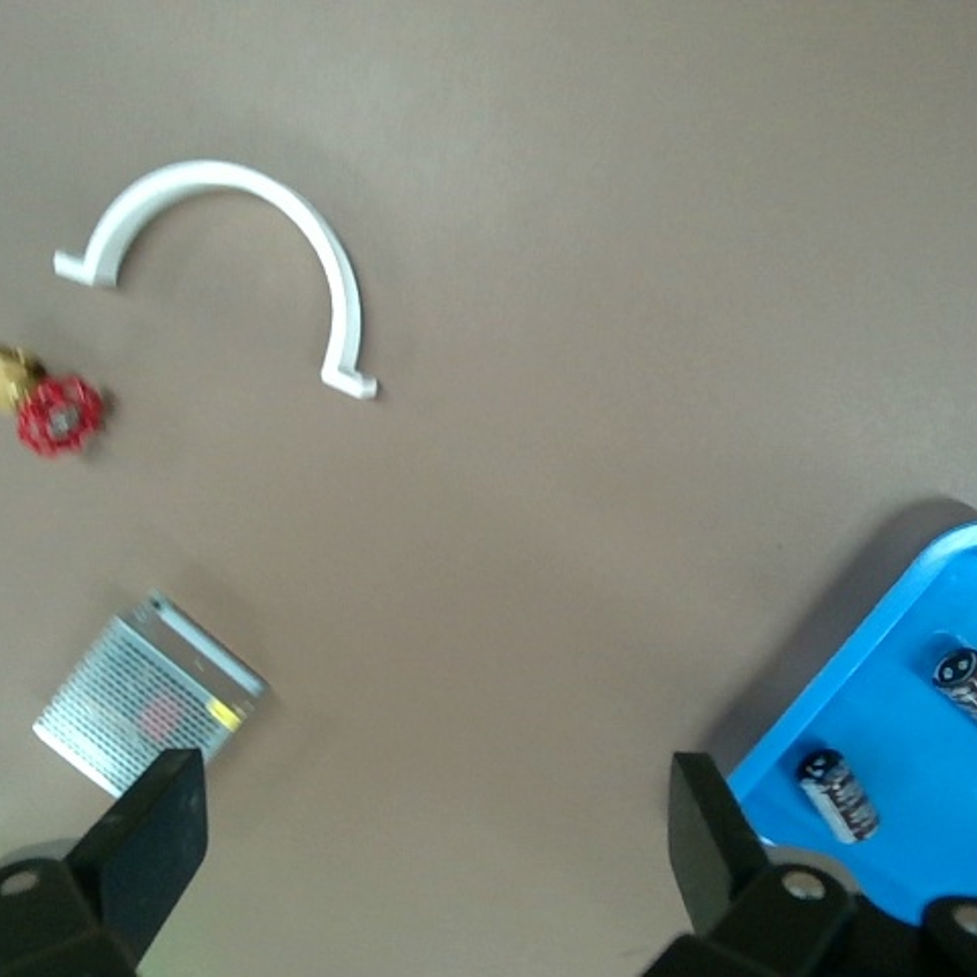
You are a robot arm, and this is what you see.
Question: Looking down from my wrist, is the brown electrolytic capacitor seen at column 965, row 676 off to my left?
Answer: nope

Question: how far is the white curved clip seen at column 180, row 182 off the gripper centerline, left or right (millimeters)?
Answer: left: 162 millimeters

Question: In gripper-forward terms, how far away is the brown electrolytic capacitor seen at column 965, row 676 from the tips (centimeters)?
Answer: approximately 26.5 centimeters

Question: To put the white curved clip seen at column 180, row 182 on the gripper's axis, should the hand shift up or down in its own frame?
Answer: up

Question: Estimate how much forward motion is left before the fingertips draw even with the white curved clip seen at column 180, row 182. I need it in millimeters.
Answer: approximately 295 millimeters

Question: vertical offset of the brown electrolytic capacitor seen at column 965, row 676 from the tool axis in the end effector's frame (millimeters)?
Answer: down: 61 millimeters

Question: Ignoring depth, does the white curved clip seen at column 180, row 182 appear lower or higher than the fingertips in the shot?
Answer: higher

